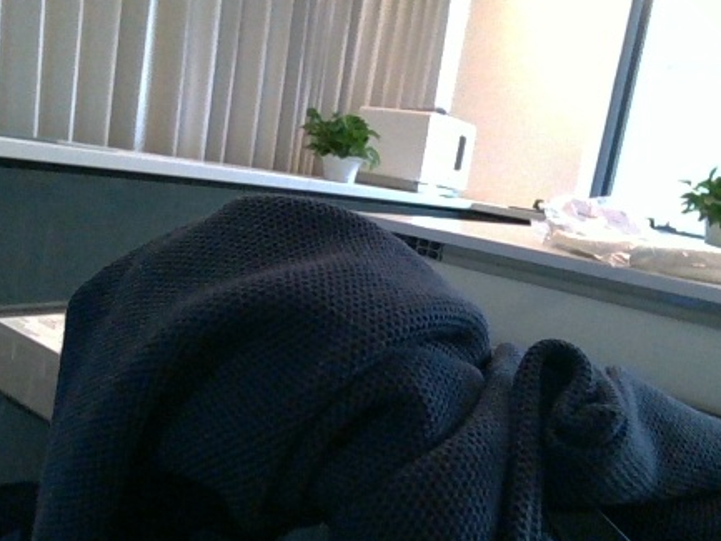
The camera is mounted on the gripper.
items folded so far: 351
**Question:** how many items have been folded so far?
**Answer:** 351 items

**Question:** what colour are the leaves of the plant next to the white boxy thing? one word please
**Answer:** green

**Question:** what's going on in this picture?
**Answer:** a bunched-up piece of fabric fills the foreground, with a long ledge behind it holding potted plants, a white box-like object and some clear plastic, near blinds and a bright window.

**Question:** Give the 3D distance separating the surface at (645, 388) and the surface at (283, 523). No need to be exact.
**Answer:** It comes to 2 in.

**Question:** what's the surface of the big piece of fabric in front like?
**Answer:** it has a knitted or waffle-like texture with lots of tiny dimples.

